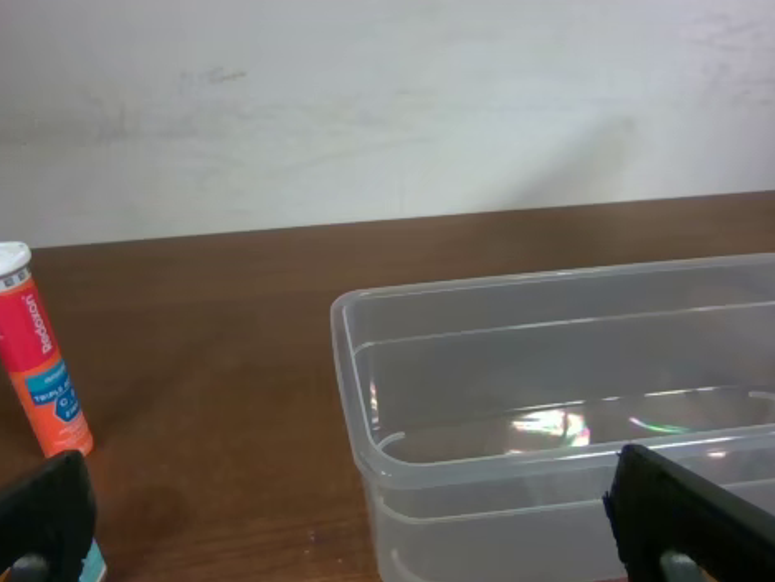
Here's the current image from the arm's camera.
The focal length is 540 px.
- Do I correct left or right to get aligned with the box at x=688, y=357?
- Pretty sure it's right.
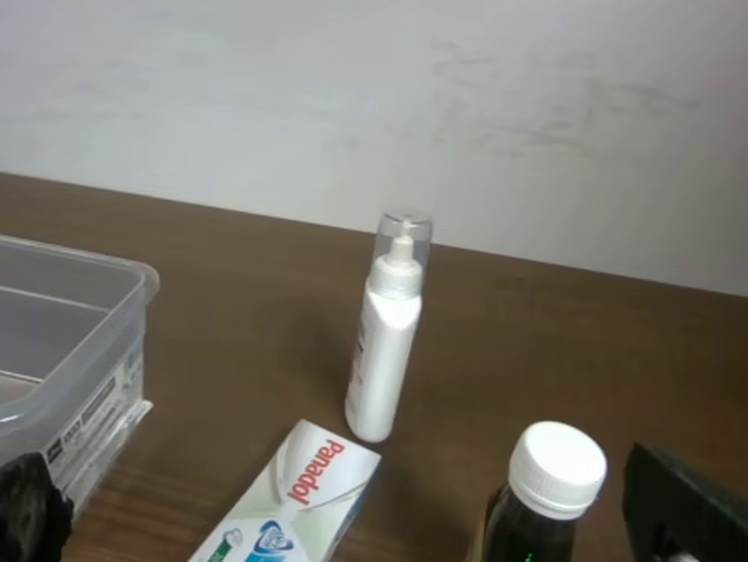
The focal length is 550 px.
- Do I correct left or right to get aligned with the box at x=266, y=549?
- Pretty sure it's left.
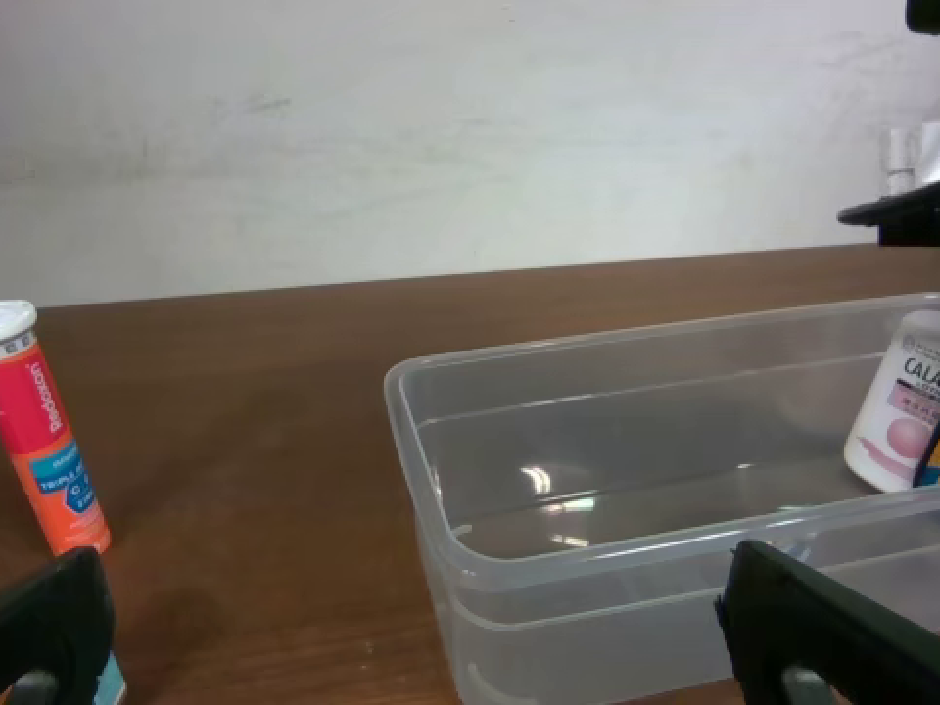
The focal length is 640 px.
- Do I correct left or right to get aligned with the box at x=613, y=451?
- Pretty sure it's right.
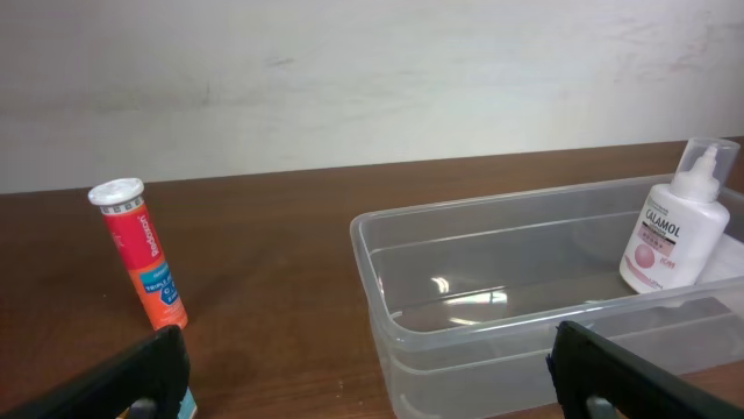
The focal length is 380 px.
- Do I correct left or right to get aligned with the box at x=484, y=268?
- Pretty sure it's right.
